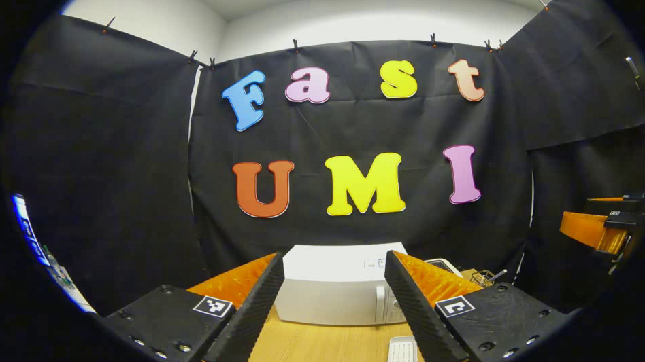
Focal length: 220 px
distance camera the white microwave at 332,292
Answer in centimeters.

47.3cm

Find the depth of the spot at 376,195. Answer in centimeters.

89.1cm

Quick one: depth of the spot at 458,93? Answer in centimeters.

82.1cm

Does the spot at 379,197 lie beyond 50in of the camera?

no

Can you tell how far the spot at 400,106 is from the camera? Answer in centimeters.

87.7cm

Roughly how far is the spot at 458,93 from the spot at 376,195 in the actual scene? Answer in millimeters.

700mm

